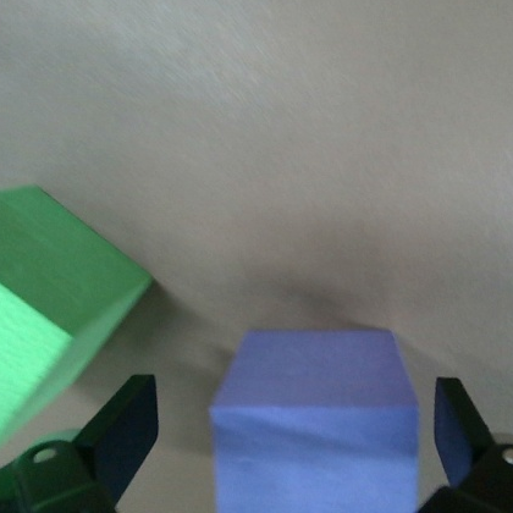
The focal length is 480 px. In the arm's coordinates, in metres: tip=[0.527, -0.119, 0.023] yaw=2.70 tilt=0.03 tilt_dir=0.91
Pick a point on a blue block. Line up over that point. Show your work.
Blue block: pixel (314, 412)
Where the gripper would land: (295, 404)
Gap right in the image ≈ 0.008 m
Gap up in the image ≈ 0.014 m
Image right, in the arm's axes = (cos(yaw), sin(yaw)) = (cos(2.70), sin(2.70)) = (-0.904, 0.427)
Image up, in the arm's axes = (-sin(yaw), cos(yaw)) = (-0.427, -0.904)
Move = gap right · image right + gap up · image up = 0.008 · (-0.904, 0.427) + 0.014 · (-0.427, -0.904) = (-0.013, -0.009) m
Goal = tip + move = (0.527, -0.119) + (-0.013, -0.009) = (0.514, -0.128) m
Length of the move = √((-0.013)² + (-0.009)²) = 0.016 m
Lined up already (within 0.02 m)? 0.016 < 0.02, so yes
